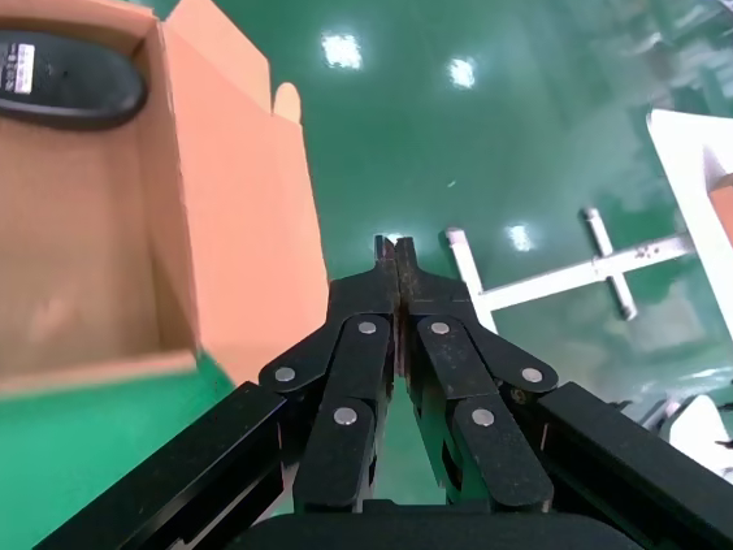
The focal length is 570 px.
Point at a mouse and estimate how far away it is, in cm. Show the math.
Location: (53, 60)
Edges: (43, 124), (62, 35)
Apparent size = sqrt((62 - 43)**2 + (124 - 35)**2) = 91 px
Real size ~ 6.1 cm
Distance = focal length * real size / apparent size = 570 * 6.1 / 91 = 38.2 cm
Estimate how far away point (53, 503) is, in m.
0.31
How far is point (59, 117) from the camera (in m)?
0.36
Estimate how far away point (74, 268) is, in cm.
36.3
